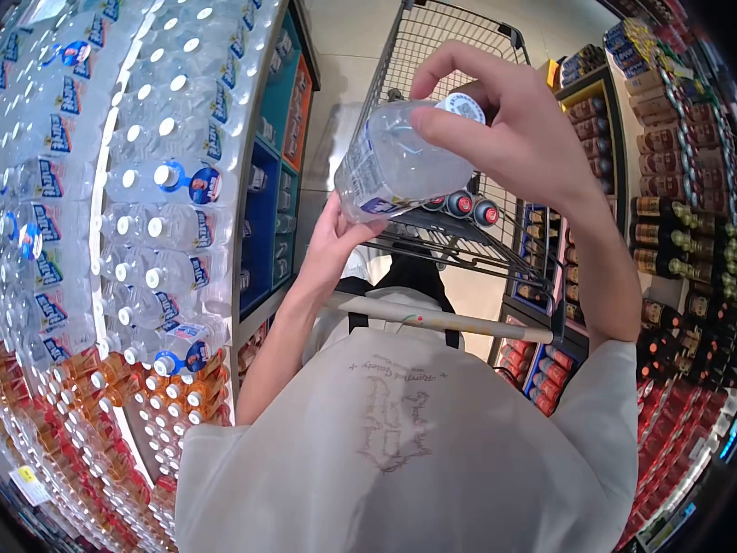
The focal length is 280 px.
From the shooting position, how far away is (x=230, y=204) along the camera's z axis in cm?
53.2

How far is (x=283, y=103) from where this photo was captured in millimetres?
815

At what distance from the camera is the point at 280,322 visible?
1.137ft

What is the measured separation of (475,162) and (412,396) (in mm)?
233

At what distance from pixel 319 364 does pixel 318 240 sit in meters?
0.15

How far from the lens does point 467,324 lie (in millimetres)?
435

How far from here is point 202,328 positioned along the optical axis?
19.61 inches

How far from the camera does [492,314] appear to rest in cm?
142.4

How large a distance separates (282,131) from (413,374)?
894 millimetres

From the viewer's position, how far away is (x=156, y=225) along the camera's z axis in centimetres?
33.3

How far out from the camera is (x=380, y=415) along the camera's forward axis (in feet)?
0.81

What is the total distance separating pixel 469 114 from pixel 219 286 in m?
0.60

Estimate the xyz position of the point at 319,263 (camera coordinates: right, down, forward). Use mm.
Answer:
(-56, -15, 318)

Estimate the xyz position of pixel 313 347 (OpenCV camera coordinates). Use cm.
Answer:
(-9.0, 11.6, 44.9)

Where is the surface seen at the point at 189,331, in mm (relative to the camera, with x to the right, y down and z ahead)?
(-342, 107, 459)

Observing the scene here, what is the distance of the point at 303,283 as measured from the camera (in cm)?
33.2
